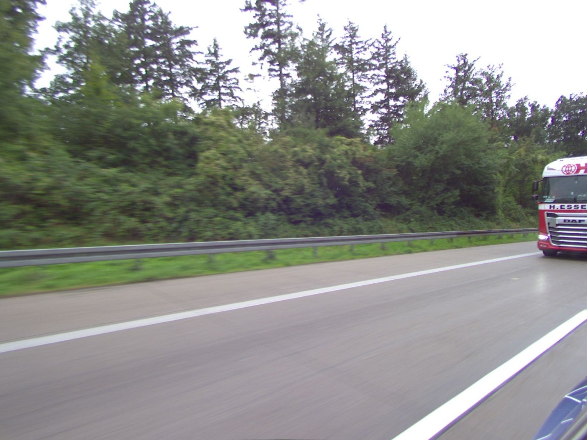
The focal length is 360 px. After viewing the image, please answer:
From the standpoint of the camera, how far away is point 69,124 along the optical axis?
553 inches

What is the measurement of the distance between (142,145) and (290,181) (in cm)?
662

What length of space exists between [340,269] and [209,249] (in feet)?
11.7

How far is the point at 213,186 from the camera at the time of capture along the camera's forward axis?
15069 millimetres

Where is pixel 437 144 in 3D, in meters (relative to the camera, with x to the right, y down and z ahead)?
(9.02, -4.55, 23.01)

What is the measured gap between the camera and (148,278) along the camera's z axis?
807 centimetres

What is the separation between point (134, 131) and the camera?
15126mm

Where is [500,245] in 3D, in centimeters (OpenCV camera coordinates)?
(1040, 121, 1865)

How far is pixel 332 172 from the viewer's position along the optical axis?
18.7 meters

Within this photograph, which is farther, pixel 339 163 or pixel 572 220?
pixel 339 163

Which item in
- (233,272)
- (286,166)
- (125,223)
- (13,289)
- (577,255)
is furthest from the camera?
(286,166)

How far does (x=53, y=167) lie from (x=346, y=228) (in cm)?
1246

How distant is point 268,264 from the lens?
10.6m

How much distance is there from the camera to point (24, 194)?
11073 mm

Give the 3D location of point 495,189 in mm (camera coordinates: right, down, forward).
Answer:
(16974, -2497, 31000)

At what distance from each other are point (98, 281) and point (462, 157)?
23.8m

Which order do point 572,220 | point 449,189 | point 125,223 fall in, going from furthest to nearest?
point 449,189 → point 572,220 → point 125,223

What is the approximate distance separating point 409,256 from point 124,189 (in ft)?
34.7

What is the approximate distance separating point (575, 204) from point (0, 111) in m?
20.4

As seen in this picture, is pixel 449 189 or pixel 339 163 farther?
pixel 449 189

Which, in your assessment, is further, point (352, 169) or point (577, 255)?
point (352, 169)

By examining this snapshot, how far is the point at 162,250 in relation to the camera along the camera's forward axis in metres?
8.84

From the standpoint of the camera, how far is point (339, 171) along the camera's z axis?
726 inches
